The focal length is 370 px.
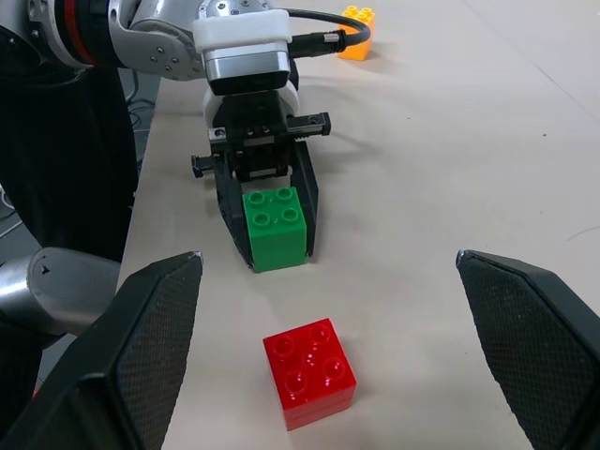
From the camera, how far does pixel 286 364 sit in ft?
0.491

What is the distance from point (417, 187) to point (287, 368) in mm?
167

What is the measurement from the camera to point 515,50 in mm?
403

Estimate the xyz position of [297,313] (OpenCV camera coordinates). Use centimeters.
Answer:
(0.2, 4.8, 20.1)

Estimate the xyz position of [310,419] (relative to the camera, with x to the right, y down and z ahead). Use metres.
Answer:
(0.007, 0.085, 0.162)

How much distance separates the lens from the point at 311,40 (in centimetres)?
25.2

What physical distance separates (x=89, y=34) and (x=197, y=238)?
15.9 centimetres

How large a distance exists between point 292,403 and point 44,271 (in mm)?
330

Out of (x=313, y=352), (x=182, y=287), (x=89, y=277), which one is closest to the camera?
(x=182, y=287)

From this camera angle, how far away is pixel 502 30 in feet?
1.430

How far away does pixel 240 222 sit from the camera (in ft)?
0.695

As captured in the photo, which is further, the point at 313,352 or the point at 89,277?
the point at 89,277

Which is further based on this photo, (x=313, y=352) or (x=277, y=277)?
(x=277, y=277)

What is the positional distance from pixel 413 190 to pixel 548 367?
0.664ft

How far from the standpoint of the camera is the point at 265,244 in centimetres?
20.2

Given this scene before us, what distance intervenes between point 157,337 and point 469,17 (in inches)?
21.29

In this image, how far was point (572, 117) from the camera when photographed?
1.044 ft

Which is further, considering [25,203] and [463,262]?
[25,203]

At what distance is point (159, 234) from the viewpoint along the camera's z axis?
0.779ft

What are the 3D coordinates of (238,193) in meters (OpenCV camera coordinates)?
(-0.033, -0.019, 0.222)

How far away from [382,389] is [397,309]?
1.73 inches

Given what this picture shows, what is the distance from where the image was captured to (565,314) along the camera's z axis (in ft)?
0.213

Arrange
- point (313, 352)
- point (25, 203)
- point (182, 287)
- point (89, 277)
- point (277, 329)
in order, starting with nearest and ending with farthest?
point (182, 287)
point (313, 352)
point (277, 329)
point (89, 277)
point (25, 203)
